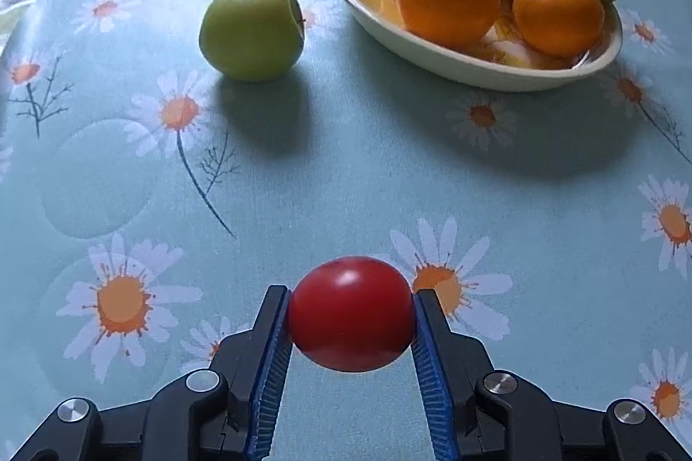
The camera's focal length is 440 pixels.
Counting pixel rows from the top of the image, which of the small red tomato at 353,310 or the green apple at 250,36 has the lower row index?
the green apple
If the picture loses rows of pixels from its top, does the small red tomato at 353,310 outlast the green apple?
yes
To get the small red tomato at 353,310 sharp after focusing on the green apple, would the focus have to move closer in?
yes
A gripper starting at the camera moves straight at a fixed speed. Which of the green apple or the small red tomato at 353,310 takes more time to reach?
the green apple
